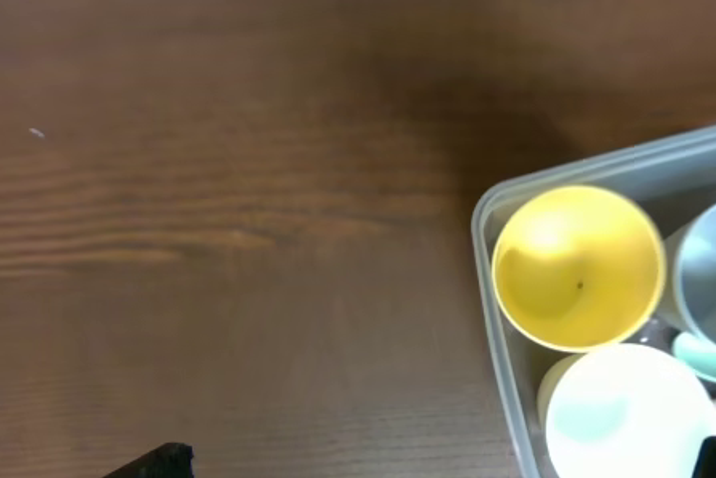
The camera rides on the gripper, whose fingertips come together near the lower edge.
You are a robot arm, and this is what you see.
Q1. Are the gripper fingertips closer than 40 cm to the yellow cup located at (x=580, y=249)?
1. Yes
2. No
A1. 1

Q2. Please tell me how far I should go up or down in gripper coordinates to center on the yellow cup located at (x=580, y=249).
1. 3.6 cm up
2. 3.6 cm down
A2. 2

